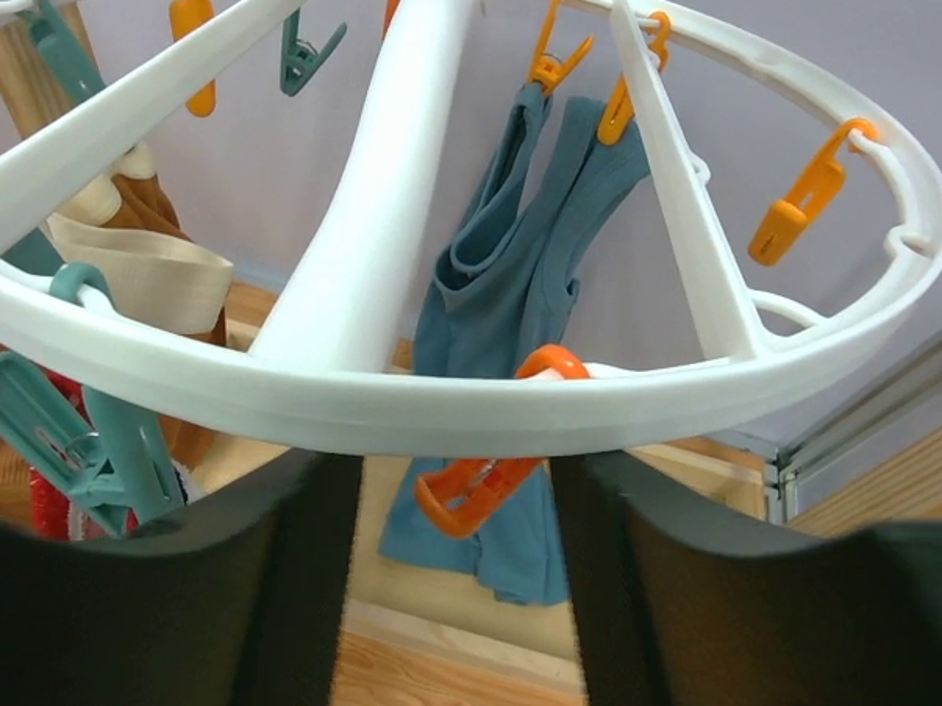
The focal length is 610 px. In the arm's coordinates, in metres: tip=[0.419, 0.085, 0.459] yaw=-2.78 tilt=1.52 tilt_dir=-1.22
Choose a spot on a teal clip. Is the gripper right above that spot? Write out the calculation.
Teal clip: at (52, 36)
Where the gripper would land: (377, 684)
Error right in the picture: about -0.138 m
Error up in the picture: about 0.127 m
Picture right, in the arm's axes = (cos(yaw), sin(yaw)) = (cos(-2.78), sin(-2.78)) = (-0.935, -0.354)
Picture up, in the arm's axes = (-sin(yaw), cos(yaw)) = (0.354, -0.935)
Move = error right * picture right + error up * picture up = -0.138 * (-0.935, -0.354) + 0.127 * (0.354, -0.935) = (0.174, -0.070) m
New position = tip + move = (0.419, 0.085) + (0.174, -0.070) = (0.593, 0.015) m
Length of the move = sqrt(0.174^2 + (-0.070)^2) = 0.188 m
Lined up (within 0.02 m)? 0.188 >= 0.02, so no
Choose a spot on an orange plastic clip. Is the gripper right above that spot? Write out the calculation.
Orange plastic clip: at (791, 214)
Where the gripper would land: (377, 684)
Error right in the picture: about 0.127 m
Error up in the picture: about 0.097 m
Picture right, in the arm's axes = (cos(yaw), sin(yaw)) = (cos(-2.78), sin(-2.78)) = (-0.935, -0.354)
Picture up, in the arm's axes = (-sin(yaw), cos(yaw)) = (0.354, -0.935)
Move = error right * picture right + error up * picture up = 0.127 * (-0.935, -0.354) + 0.097 * (0.354, -0.935) = (-0.084, -0.136) m
New position = tip + move = (0.419, 0.085) + (-0.084, -0.136) = (0.335, -0.051) m
Length of the move = sqrt((-0.084)^2 + (-0.136)^2) = 0.160 m
Lined up (within 0.02 m)? 0.160 >= 0.02, so no
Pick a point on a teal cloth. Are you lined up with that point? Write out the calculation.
Teal cloth: at (503, 289)
Where the gripper would land: (377, 684)
Error right in the picture: about 0.066 m
Error up in the picture: about 0.232 m
Picture right, in the arm's axes = (cos(yaw), sin(yaw)) = (cos(-2.78), sin(-2.78)) = (-0.935, -0.354)
Picture up, in the arm's axes = (-sin(yaw), cos(yaw)) = (0.354, -0.935)
Move = error right * picture right + error up * picture up = 0.066 * (-0.935, -0.354) + 0.232 * (0.354, -0.935) = (0.020, -0.240) m
New position = tip + move = (0.419, 0.085) + (0.020, -0.240) = (0.439, -0.155) m
Length of the move = sqrt(0.020^2 + (-0.240)^2) = 0.241 m
Lined up (within 0.02 m)? 0.241 >= 0.02, so no
